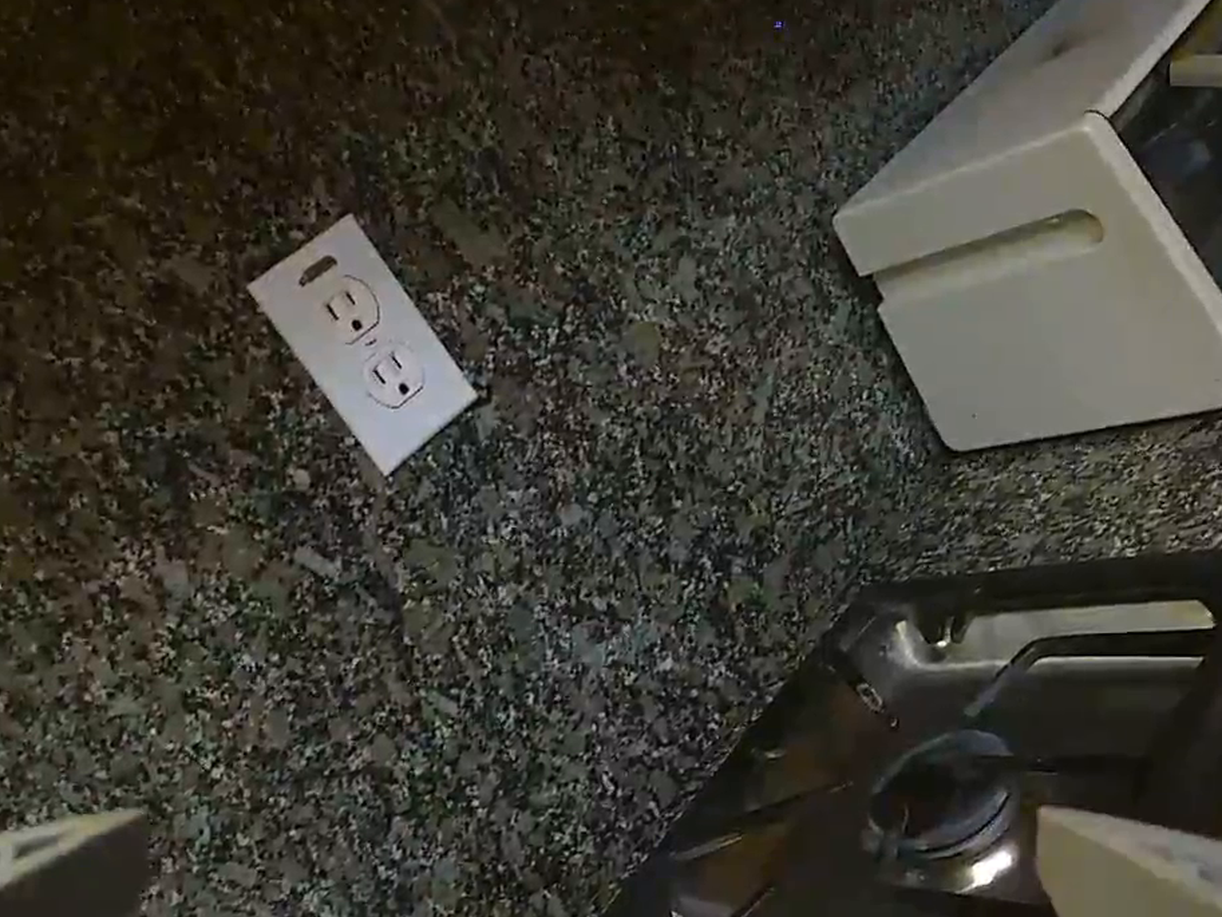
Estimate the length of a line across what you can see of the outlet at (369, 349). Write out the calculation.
Actual size ≈ 11.1 cm
Opposite edges: (298, 251), (432, 435)
Size in pixels = √((432 - 298)² + (435 - 251)²) = 228 px
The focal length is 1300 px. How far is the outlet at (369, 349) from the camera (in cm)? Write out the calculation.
Depth = focal length × actual size / size in pixels = 1300 × 11.1 / 228 = 63.3 cm
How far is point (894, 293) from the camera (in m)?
0.818
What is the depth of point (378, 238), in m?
0.649
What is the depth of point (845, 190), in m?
0.847
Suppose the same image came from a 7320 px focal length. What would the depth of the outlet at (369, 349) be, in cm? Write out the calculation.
Depth = focal length × actual size / size in pixels = 7320 × 11.1 / 228 = 356.4 cm
